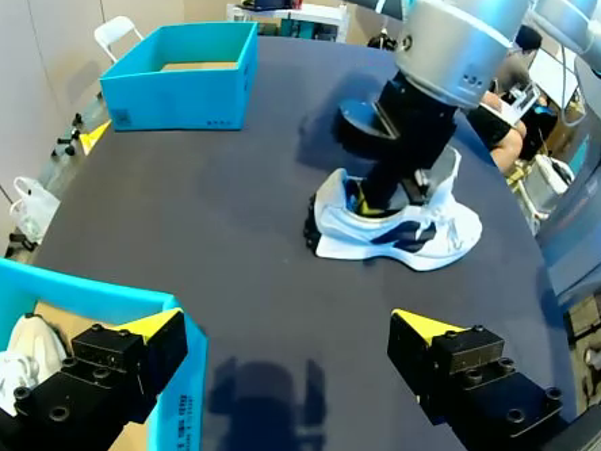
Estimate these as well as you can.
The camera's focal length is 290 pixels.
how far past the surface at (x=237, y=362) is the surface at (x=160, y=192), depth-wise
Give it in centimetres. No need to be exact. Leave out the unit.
13
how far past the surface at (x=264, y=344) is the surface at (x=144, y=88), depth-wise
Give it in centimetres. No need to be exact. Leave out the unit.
12
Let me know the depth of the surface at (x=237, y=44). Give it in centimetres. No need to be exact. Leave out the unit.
71
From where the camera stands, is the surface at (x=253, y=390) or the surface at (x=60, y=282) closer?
surface at (x=60, y=282)
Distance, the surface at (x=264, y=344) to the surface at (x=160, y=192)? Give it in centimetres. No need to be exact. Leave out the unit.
30
